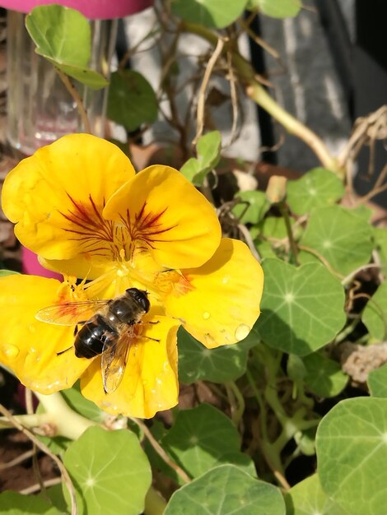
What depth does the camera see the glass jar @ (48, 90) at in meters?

0.253m

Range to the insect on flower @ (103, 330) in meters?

0.157m

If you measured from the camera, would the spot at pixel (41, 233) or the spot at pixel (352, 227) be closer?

the spot at pixel (41, 233)

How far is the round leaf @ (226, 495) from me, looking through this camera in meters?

0.162m

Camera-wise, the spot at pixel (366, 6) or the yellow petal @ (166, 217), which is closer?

the yellow petal @ (166, 217)

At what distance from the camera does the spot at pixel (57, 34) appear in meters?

0.181m

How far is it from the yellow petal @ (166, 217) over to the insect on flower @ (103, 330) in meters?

0.021m

